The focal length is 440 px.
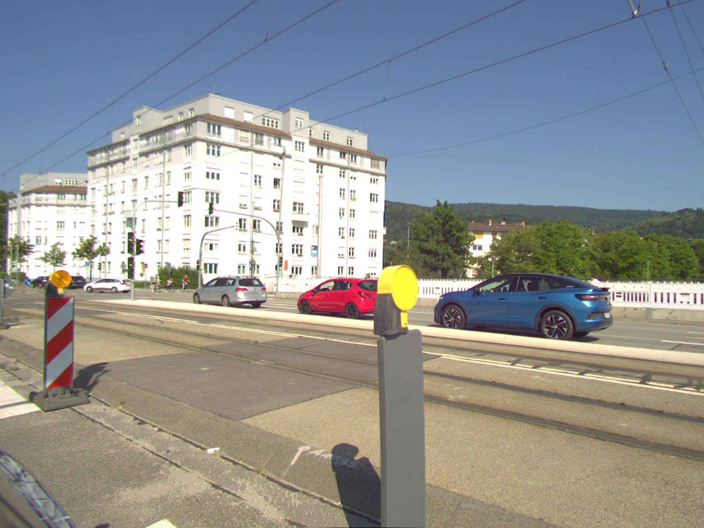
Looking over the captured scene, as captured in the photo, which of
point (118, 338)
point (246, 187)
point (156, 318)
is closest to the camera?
point (118, 338)

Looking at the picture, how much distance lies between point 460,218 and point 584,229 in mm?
31032

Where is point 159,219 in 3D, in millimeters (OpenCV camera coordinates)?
(-24850, -5619, 57927)

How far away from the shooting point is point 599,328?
9.63 metres

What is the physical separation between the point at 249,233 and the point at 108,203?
2584 cm

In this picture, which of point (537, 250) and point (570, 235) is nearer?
point (537, 250)

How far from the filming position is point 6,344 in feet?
28.9

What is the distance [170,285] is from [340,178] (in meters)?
28.4

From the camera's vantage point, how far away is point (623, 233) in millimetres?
74414

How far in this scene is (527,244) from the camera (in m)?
55.3

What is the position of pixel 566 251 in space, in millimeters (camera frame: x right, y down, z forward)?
(29258, -1630, 58515)

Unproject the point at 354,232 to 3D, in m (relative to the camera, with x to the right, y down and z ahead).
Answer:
(0.44, -4.54, 66.20)

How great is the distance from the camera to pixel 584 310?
9651mm

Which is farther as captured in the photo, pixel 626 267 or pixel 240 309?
pixel 626 267

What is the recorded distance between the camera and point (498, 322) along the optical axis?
1101 cm

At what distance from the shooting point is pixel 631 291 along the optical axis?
1651 cm

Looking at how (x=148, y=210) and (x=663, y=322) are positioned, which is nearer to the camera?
(x=663, y=322)

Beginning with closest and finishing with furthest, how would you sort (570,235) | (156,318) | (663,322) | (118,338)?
(118,338), (156,318), (663,322), (570,235)

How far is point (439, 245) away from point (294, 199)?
868 inches

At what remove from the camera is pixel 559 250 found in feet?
192

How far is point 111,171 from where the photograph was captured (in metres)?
66.9

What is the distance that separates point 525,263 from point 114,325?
51799 mm

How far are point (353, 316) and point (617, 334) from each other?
8.00m
